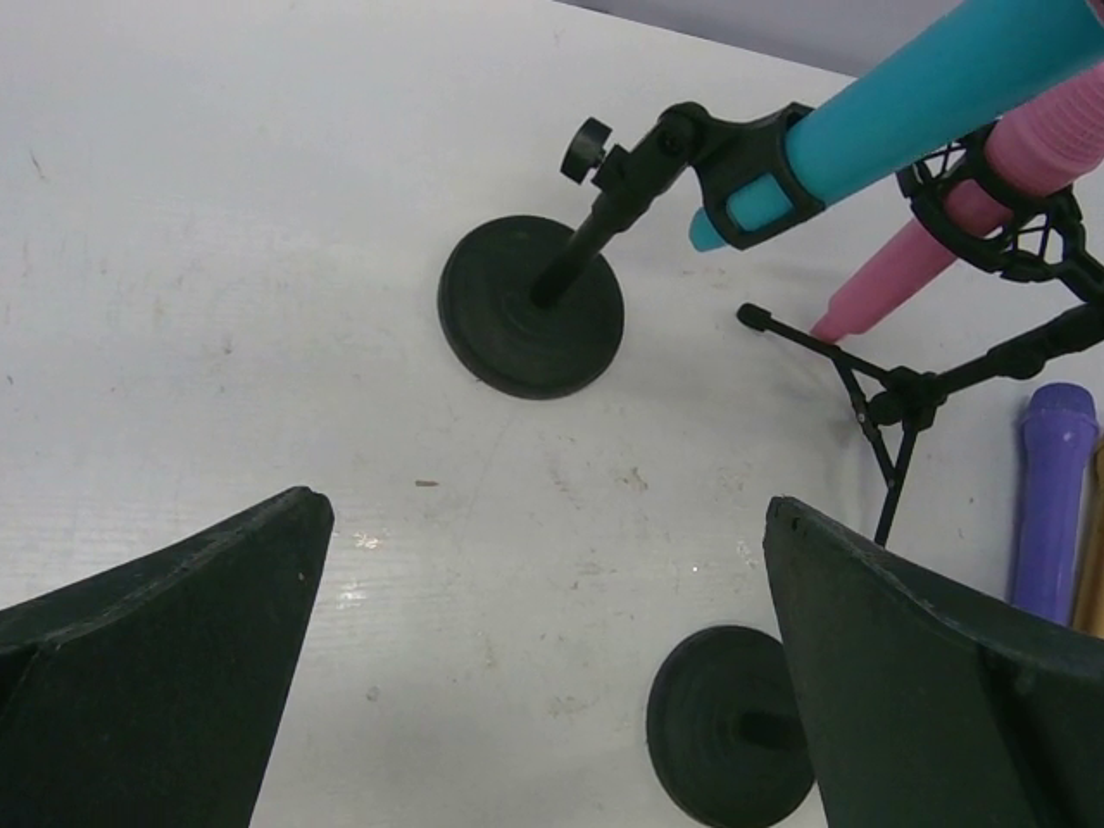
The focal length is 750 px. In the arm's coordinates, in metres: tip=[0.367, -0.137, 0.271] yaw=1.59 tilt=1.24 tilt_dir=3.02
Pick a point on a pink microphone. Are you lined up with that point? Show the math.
Pink microphone: pixel (1063, 130)
Going straight down, the gripper lands at: (373, 610)
Error right in the image ~ 0.236 m
Error up in the image ~ 0.187 m
Image right, in the arm's axes = (cos(yaw), sin(yaw)) = (cos(1.59), sin(1.59)) = (-0.019, 1.000)
Image up, in the arm's axes = (-sin(yaw), cos(yaw)) = (-1.000, -0.019)
Move = error right * image right + error up * image up = 0.236 * (-0.019, 1.000) + 0.187 * (-1.000, -0.019) = (-0.191, 0.232) m
New position = tip + move = (0.367, -0.137) + (-0.191, 0.232) = (0.176, 0.095) m
Length of the move = sqrt((-0.191)**2 + 0.232**2) = 0.301 m
Lined up (within 0.02 m)? 0.301 >= 0.02, so no
